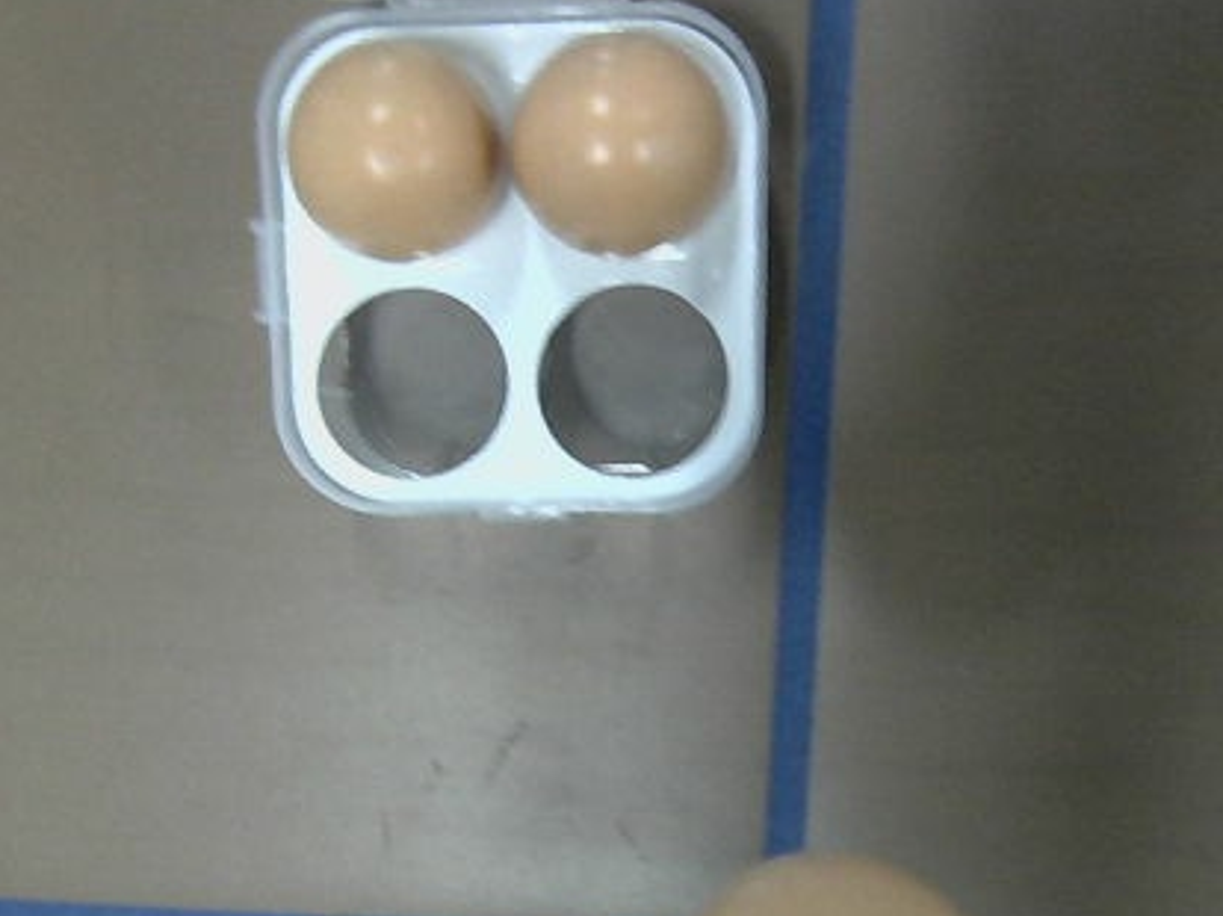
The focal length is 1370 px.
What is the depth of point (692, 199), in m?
0.254
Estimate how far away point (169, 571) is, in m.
0.329
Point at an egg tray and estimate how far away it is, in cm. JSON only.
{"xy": [621, 356], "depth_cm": 30.6}
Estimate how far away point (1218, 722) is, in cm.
32.2
